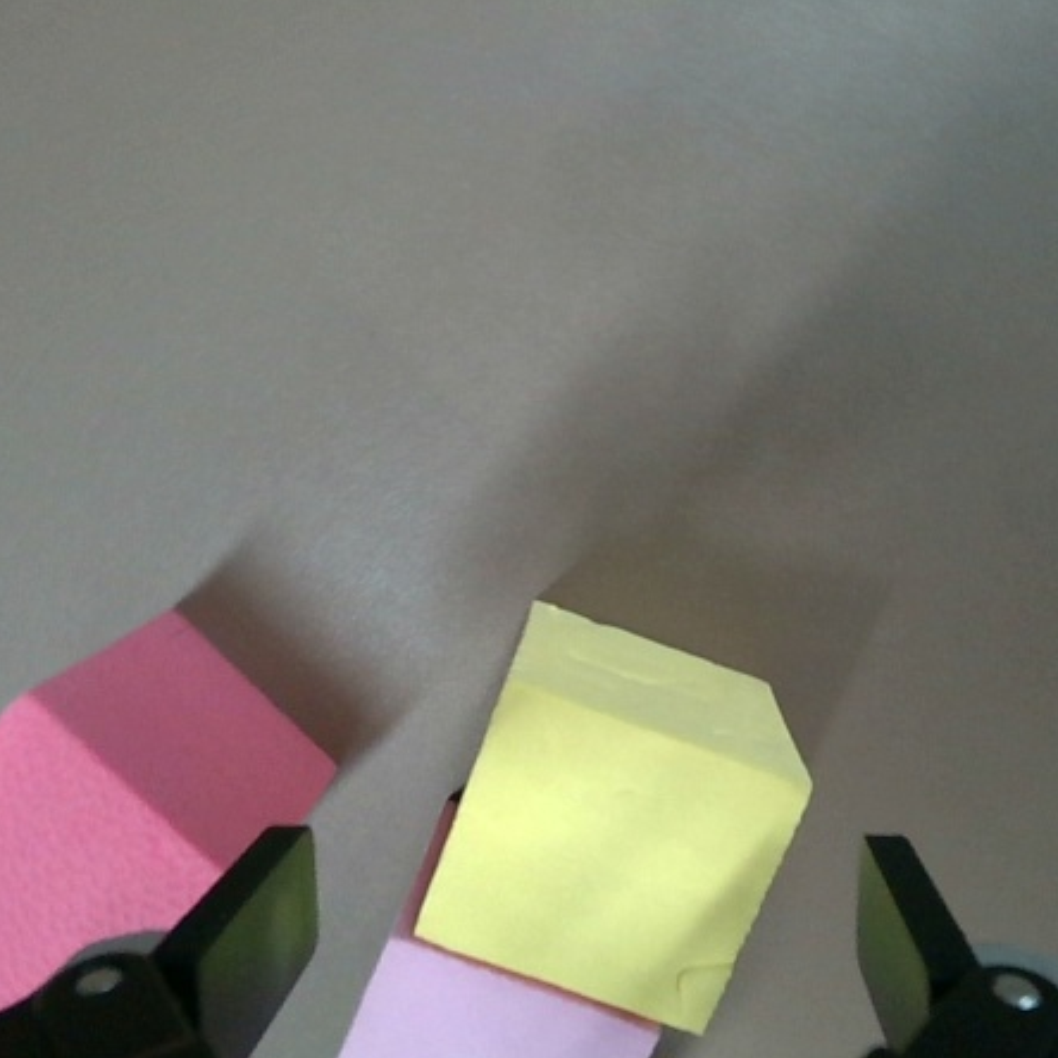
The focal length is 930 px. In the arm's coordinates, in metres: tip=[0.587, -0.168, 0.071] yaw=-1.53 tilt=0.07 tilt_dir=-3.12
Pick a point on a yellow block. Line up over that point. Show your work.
Yellow block: at (635, 797)
Spot straight below the gripper: (593, 836)
Error right in the picture ≈ 0.008 m
Error up in the picture ≈ 0.009 m
Picture right, in the arm's axes = (cos(yaw), sin(yaw)) = (cos(-1.53), sin(-1.53)) = (0.041, -0.999)
Picture up, in the arm's axes = (-sin(yaw), cos(yaw)) = (0.999, 0.041)
Move = error right × picture right + error up × picture up = 0.008 × (0.041, -0.999) + 0.009 × (0.999, 0.041) = (0.009, -0.008) m
Target = tip + move = (0.587, -0.168) + (0.009, -0.008) = (0.596, -0.176) m
Distance to move = √(0.009² + (-0.008)²) = 0.012 m
Lined up before the move (within 0.02 m)? 0.012 < 0.02, so yes
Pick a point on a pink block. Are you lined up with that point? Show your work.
Pink block: at (444, 1025)
Spot straight below the gripper: (593, 836)
Error right in the picture ≈ -0.033 m
Error up in the picture ≈ -0.041 m
Picture right, in the arm's axes = (cos(yaw), sin(yaw)) = (cos(-1.53), sin(-1.53)) = (0.041, -0.999)
Picture up, in the arm's axes = (-sin(yaw), cos(yaw)) = (0.999, 0.041)
Move = error right × picture right + error up × picture up = -0.033 × (0.041, -0.999) + (-0.041) × (0.999, 0.041) = (-0.042, 0.031) m
Target = tip + move = (0.587, -0.168) + (-0.042, 0.031) = (0.545, -0.137) m
Distance to move = √((-0.042)² + 0.031²) = 0.052 m
Lined up (within 0.02 m)? 0.052 ≥ 0.02, so no
